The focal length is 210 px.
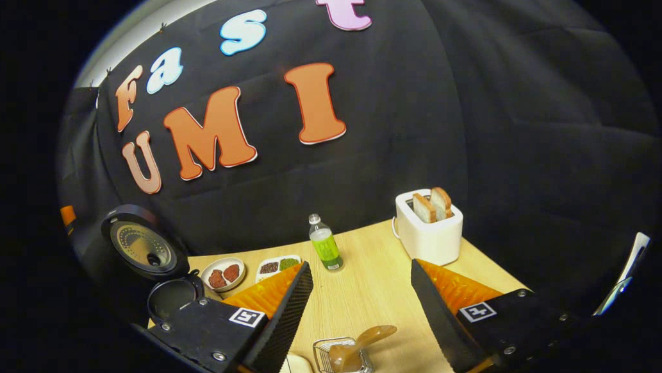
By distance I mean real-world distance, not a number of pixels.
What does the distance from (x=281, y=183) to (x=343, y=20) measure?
28.94 inches

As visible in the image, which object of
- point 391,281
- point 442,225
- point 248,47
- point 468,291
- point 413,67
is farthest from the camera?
point 413,67

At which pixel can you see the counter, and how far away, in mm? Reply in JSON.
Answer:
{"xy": [374, 297], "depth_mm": 406}

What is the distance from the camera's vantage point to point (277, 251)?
743 mm

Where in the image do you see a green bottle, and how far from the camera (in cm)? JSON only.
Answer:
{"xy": [326, 249], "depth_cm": 52.2}

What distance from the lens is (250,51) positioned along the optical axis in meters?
0.534

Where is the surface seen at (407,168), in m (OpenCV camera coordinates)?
(0.290, -0.076, 0.737)

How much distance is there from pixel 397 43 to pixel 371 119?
369 millimetres

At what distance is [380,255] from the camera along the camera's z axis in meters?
0.561

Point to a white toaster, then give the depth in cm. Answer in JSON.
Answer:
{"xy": [431, 236], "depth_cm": 37.4}

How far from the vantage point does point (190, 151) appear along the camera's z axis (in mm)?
646

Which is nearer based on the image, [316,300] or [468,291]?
[468,291]

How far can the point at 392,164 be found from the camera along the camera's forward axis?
28.60 inches

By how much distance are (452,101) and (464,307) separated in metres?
0.850

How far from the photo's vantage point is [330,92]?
2.037ft

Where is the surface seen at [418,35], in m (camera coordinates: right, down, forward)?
(0.325, -0.678, 0.538)

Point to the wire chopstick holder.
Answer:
(340, 359)

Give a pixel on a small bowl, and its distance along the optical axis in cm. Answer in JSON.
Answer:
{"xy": [222, 274], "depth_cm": 62.0}

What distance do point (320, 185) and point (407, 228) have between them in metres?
0.370

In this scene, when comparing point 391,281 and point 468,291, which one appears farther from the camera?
point 391,281

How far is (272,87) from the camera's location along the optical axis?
1.960ft

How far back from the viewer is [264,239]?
0.801 metres
